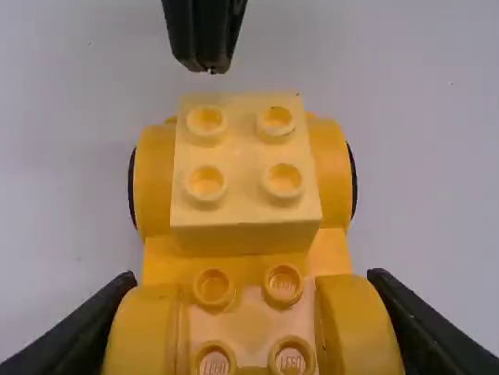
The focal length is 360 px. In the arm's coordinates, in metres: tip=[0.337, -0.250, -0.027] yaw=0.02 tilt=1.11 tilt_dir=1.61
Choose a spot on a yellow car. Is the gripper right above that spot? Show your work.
Yellow car: pixel (244, 234)
Spot straight below the gripper: (254, 290)
Error right in the image ≈ -0.001 m
Error up in the image ≈ 0.005 m
Image right, in the arm's axes = (cos(yaw), sin(yaw)) = (cos(0.02), sin(0.02)) = (1.000, 0.020)
Image up, in the arm's axes = (-sin(yaw), cos(yaw)) = (-0.020, 1.000)
Move = error right × image right + error up × image up = -0.001 × (1.000, 0.020) + 0.005 × (-0.020, 1.000) = (-0.001, 0.005) m
New position = tip + move = (0.337, -0.250) + (-0.001, 0.005) = (0.336, -0.245) m
Distance to move = √((-0.001)² + 0.005²) = 0.005 m
Lined up (within 0.02 m)? 0.005 < 0.02, so yes
